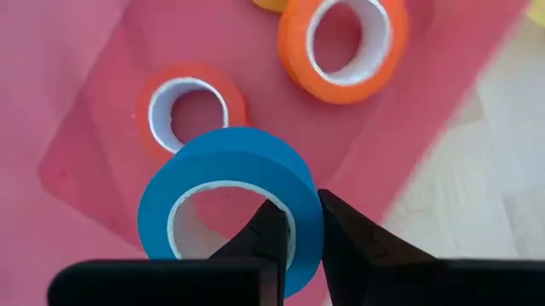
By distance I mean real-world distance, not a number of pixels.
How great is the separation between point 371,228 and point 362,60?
11.2cm

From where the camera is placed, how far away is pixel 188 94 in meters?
0.174

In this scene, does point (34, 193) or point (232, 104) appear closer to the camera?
point (232, 104)

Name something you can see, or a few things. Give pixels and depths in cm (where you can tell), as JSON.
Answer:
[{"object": "red tape roll", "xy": [192, 107], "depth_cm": 17.5}, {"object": "blue tape roll", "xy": [230, 184]}]

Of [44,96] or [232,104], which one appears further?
[44,96]

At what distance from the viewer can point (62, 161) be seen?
0.180 metres

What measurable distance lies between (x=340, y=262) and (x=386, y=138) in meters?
0.119

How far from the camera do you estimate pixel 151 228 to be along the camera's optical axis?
3.44 inches

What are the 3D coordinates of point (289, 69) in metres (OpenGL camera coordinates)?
(0.008, 0.044, -0.142)

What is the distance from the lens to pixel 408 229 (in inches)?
6.97

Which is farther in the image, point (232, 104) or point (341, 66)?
point (341, 66)

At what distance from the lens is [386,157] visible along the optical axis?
173 millimetres

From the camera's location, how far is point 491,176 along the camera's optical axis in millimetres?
173

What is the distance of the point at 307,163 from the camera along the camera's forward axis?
17.5cm

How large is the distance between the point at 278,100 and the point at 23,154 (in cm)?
17.3

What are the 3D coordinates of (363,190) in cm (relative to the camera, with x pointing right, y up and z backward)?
(5.7, -2.3, -17.5)

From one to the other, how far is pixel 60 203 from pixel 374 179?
0.682ft

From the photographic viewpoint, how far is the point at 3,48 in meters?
0.175
